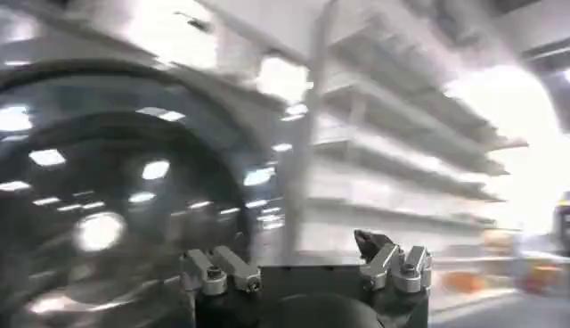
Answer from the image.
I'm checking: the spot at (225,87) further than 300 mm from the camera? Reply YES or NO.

YES.

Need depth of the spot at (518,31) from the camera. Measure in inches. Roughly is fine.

About 168 in from the camera.

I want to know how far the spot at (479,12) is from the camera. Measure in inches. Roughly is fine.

137 in.

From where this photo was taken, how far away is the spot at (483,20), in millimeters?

3525 mm or so.

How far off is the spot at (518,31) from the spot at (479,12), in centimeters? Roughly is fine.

Close to 134 cm.

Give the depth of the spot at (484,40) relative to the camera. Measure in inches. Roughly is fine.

Approximately 138 in.

